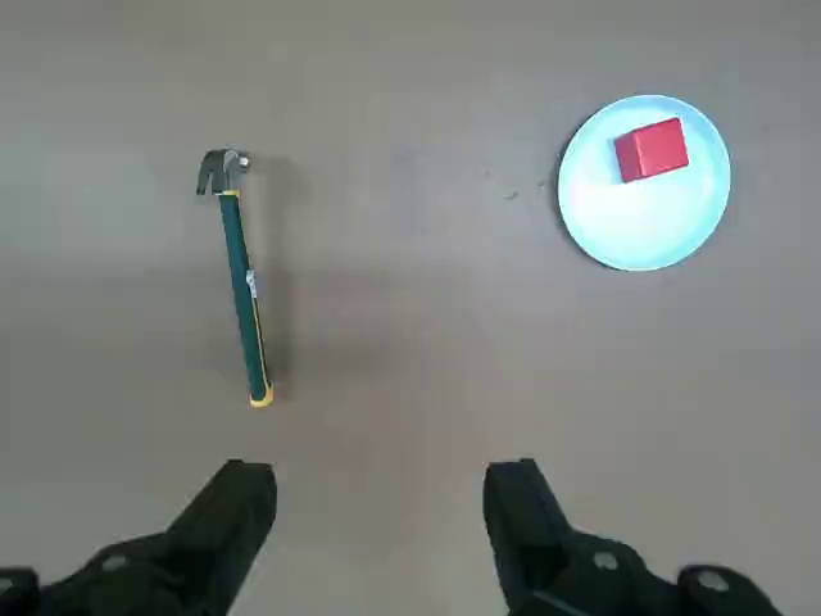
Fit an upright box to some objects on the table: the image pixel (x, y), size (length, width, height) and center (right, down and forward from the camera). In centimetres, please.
- green hammer: [223, 168]; [28.1, 4.1, 6.3]; [-18.0, -2.6, 53.8] cm

